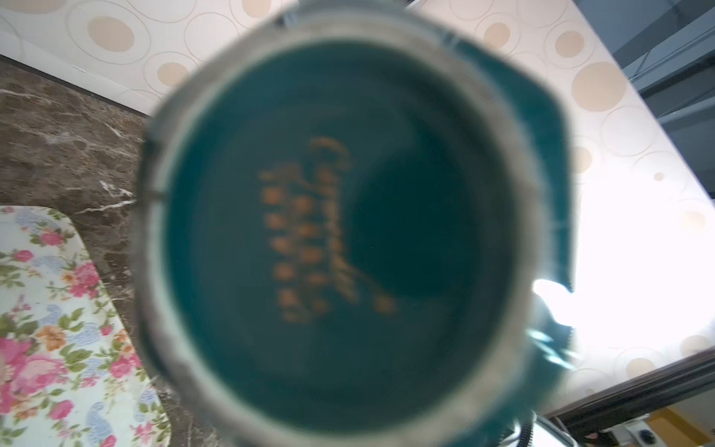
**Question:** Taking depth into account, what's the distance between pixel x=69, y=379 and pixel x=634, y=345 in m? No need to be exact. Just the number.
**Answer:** 0.96

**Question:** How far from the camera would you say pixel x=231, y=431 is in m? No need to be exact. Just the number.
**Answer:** 0.06

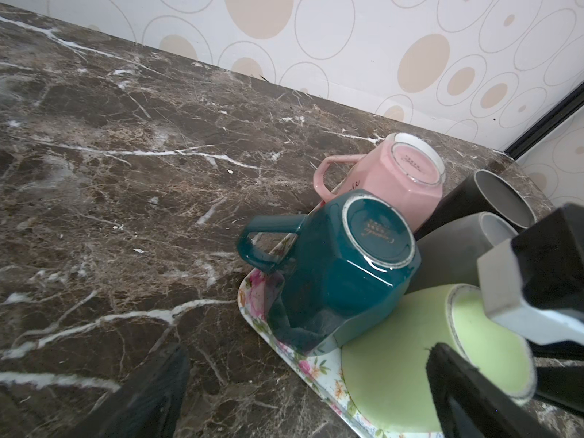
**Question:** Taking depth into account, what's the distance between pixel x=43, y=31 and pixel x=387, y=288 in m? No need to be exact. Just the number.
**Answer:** 0.47

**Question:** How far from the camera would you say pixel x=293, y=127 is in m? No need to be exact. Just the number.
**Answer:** 0.38

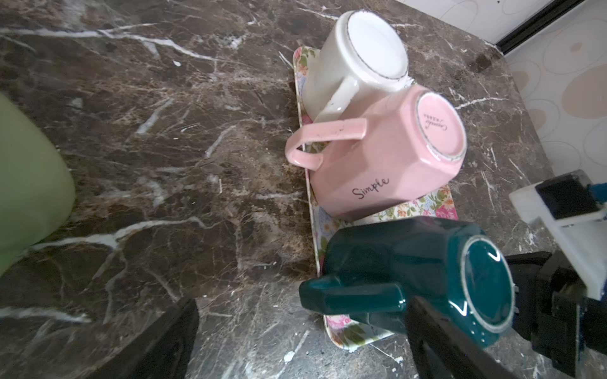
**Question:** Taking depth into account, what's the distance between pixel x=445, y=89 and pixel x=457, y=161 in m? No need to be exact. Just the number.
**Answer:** 0.34

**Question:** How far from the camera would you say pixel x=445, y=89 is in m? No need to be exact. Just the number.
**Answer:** 0.39

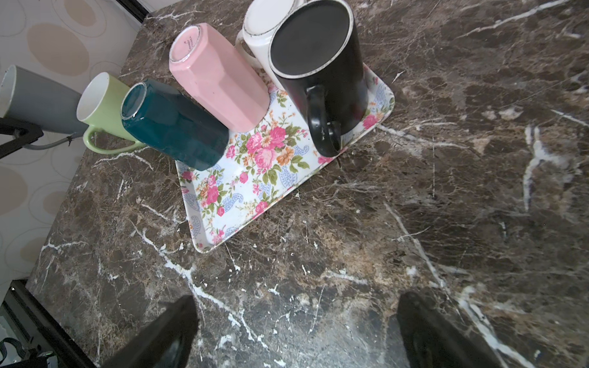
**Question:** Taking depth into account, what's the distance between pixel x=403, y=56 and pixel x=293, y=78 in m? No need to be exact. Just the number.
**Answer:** 0.16

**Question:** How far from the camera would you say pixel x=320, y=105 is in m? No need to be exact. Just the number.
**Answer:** 0.18

